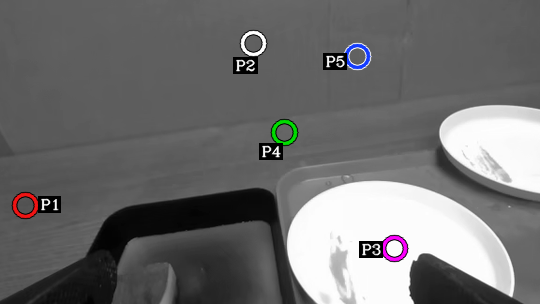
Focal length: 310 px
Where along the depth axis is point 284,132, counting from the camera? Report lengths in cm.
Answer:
56.1
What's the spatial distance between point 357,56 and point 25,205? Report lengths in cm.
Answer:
61.4
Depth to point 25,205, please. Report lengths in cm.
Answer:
44.5
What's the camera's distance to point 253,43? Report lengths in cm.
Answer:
56.3
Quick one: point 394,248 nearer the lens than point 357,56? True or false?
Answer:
true
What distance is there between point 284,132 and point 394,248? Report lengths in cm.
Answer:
30.8
